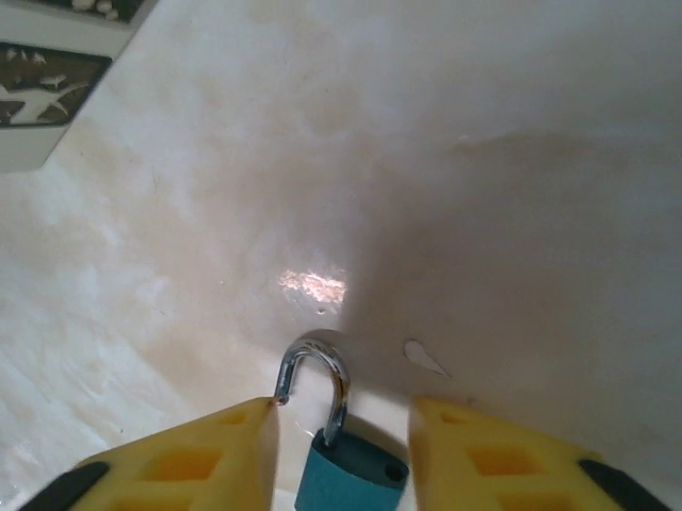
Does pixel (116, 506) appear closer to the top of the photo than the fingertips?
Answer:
No.
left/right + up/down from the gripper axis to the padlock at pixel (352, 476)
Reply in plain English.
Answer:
0.002 meters right and 0.016 meters down to line up with the padlock at pixel (352, 476).
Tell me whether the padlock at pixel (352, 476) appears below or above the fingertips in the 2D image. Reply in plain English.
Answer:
The padlock at pixel (352, 476) appears below the fingertips in the 2D image.
